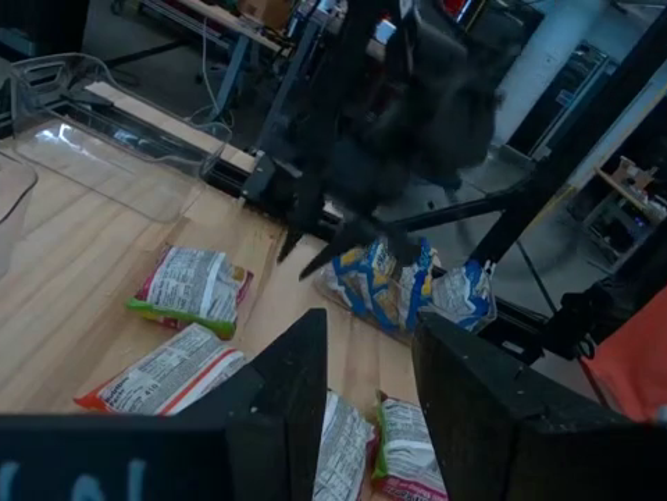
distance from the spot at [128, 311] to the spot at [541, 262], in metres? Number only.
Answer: 4.20
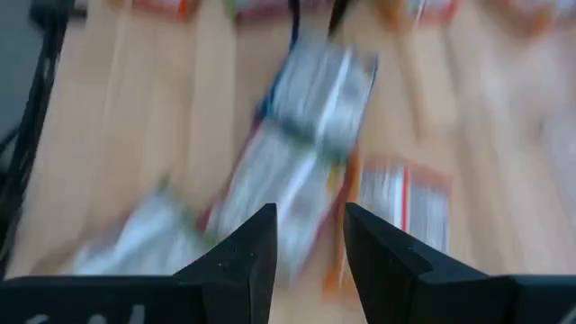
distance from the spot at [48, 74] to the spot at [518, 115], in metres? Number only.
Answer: 0.55
